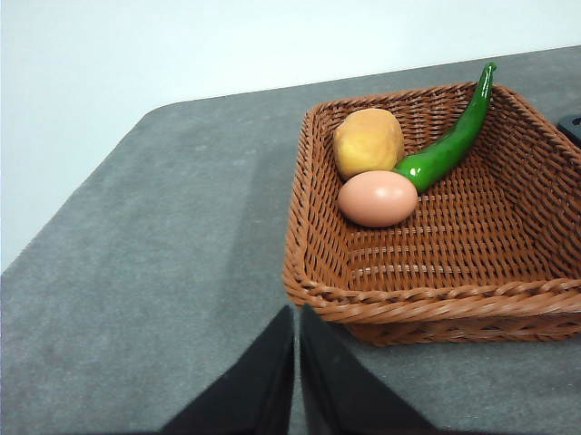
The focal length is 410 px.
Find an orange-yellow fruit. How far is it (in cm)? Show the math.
Pixel: (369, 140)
Edge pixels: (334, 148), (402, 134)
Span in pixels = √((402 - 334)² + (148 - 134)²) = 69 px
True span ≈ 6.2 cm
Depth = focal length · true span / span in pixels = 410 · 6.2 / 69 = 36.8 cm
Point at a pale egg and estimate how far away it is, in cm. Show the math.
Pixel: (378, 198)
Edge pixels: (338, 198), (417, 198)
Span in pixels = 417 - 338 = 79 px
True span ≈ 5.9 cm
Depth = focal length · true span / span in pixels = 410 · 5.9 / 79 = 30.6 cm
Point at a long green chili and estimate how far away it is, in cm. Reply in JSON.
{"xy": [447, 142], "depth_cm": 36.1}
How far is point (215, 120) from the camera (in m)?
0.631
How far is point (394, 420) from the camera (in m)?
0.069
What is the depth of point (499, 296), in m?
0.186
